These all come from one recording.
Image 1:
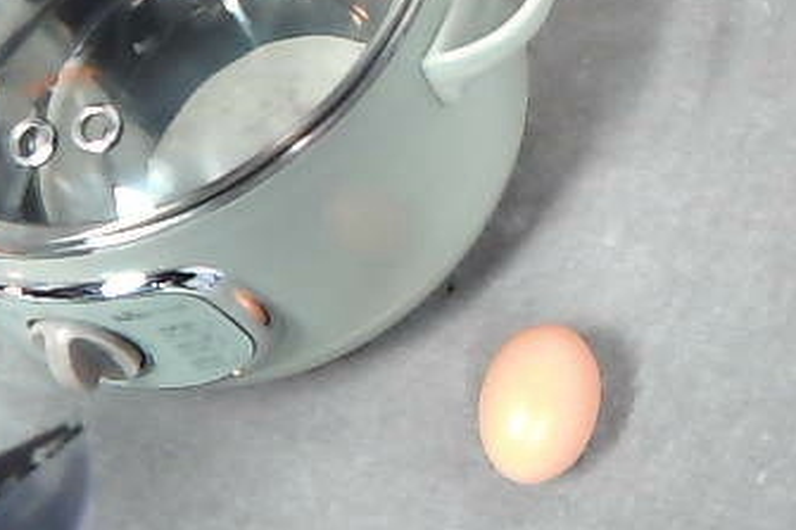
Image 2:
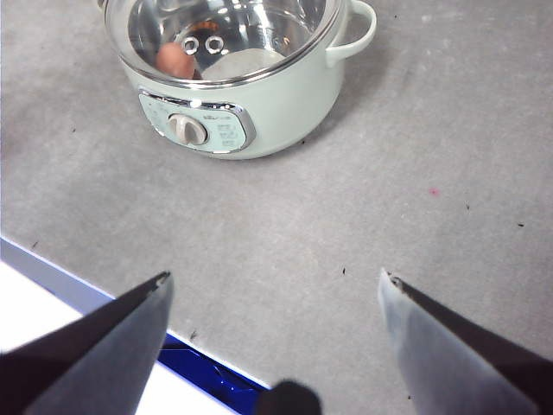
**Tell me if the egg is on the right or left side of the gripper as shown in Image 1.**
right

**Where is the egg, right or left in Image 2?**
left

